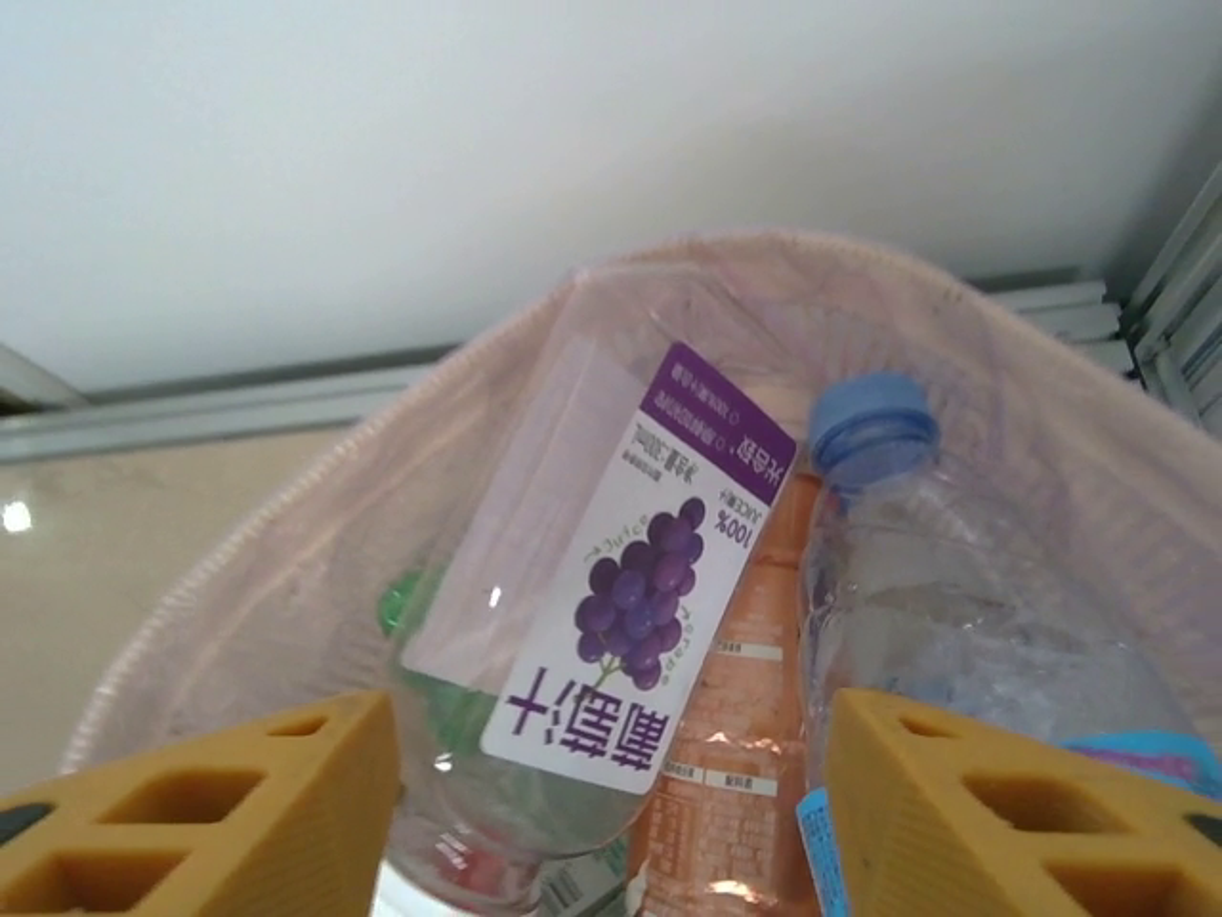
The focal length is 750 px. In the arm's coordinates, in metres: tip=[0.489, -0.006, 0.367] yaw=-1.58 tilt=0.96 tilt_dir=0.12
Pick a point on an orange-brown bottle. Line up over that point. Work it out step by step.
Orange-brown bottle: pixel (736, 765)
Where the gripper would land: (689, 783)
Gap right in the image ≈ 0.011 m
Gap up in the image ≈ 0.003 m
Image right, in the arm's axes = (cos(yaw), sin(yaw)) = (cos(-1.58), sin(-1.58)) = (-0.009, -1.000)
Image up, in the arm's axes = (-sin(yaw), cos(yaw)) = (1.000, -0.009)
Move = gap right · image right + gap up · image up = 0.011 · (-0.009, -1.000) + 0.003 · (1.000, -0.009) = (0.003, -0.011) m
New position = tip + move = (0.489, -0.006) + (0.003, -0.011) = (0.492, -0.017) m
Distance to move = √(0.003² + (-0.011)²) = 0.011 m
Already lined up (within 0.02 m)? 0.011 < 0.02, so yes
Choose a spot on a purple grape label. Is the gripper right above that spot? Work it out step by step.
Purple grape label: pixel (621, 631)
Where the gripper would land: (689, 783)
Gap right in the image ≈ -0.011 m
Gap up in the image ≈ 0.028 m
Image right, in the arm's axes = (cos(yaw), sin(yaw)) = (cos(-1.58), sin(-1.58)) = (-0.009, -1.000)
Image up, in the arm's axes = (-sin(yaw), cos(yaw)) = (1.000, -0.009)
Move = gap right · image right + gap up · image up = -0.011 · (-0.009, -1.000) + 0.028 · (1.000, -0.009) = (0.028, 0.011) m
New position = tip + move = (0.489, -0.006) + (0.028, 0.011) = (0.517, 0.005) m
Distance to move = √(0.028² + 0.011²) = 0.030 m
Lined up (within 0.02 m)? 0.030 ≥ 0.02, so no
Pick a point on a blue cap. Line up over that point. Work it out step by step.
Blue cap: pixel (875, 425)
Where the gripper would land: (689, 783)
Gap right in the image ≈ 0.051 m
Gap up in the image ≈ 0.079 m
Image right, in the arm's axes = (cos(yaw), sin(yaw)) = (cos(-1.58), sin(-1.58)) = (-0.009, -1.000)
Image up, in the arm's axes = (-sin(yaw), cos(yaw)) = (1.000, -0.009)
Move = gap right · image right + gap up · image up = 0.051 · (-0.009, -1.000) + 0.079 · (1.000, -0.009) = (0.079, -0.052) m
New position = tip + move = (0.489, -0.006) + (0.079, -0.052) = (0.568, -0.058) m
Distance to move = √(0.079² + (-0.052)²) = 0.095 m
Already lined up (within 0.02 m)? 0.095 ≥ 0.02, so no
